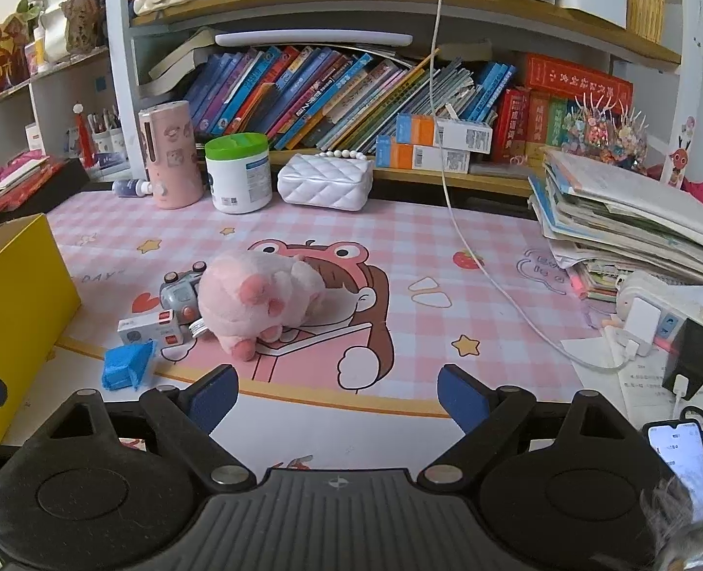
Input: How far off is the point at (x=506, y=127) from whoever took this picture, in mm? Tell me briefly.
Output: The camera sees the point at (x=506, y=127) at a depth of 506 mm.
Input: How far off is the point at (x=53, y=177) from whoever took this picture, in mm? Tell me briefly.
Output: The camera sees the point at (x=53, y=177) at a depth of 550 mm.
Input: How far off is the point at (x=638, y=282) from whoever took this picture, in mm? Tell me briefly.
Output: The camera sees the point at (x=638, y=282) at a depth of 285 mm.
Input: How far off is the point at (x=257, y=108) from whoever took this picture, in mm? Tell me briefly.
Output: The camera sees the point at (x=257, y=108) at a depth of 562 mm.
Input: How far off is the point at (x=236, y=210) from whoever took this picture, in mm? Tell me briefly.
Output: The camera sees the point at (x=236, y=210) at a depth of 483 mm.
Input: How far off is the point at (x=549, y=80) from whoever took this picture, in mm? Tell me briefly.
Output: The camera sees the point at (x=549, y=80) at a depth of 464 mm.
